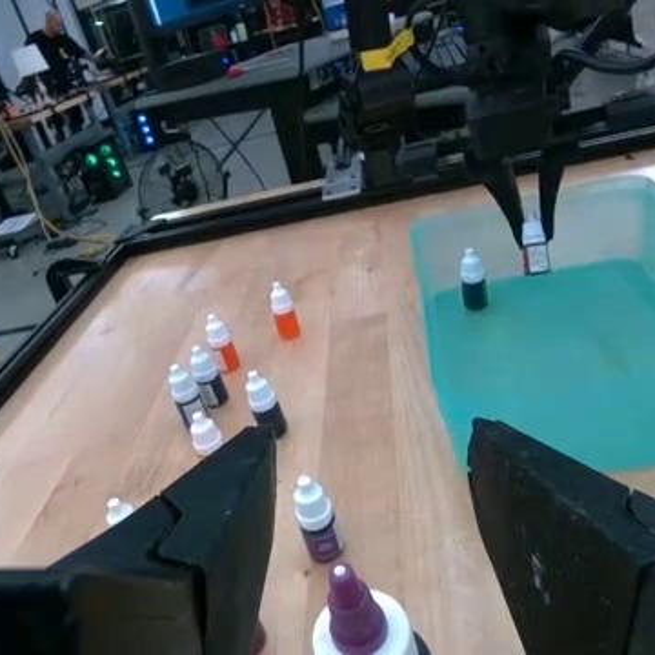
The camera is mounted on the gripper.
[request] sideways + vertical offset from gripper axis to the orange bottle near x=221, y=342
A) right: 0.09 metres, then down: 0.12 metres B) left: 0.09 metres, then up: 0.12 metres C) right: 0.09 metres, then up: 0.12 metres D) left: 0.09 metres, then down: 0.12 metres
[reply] D)
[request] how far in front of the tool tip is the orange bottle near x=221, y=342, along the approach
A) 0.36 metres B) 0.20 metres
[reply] A)
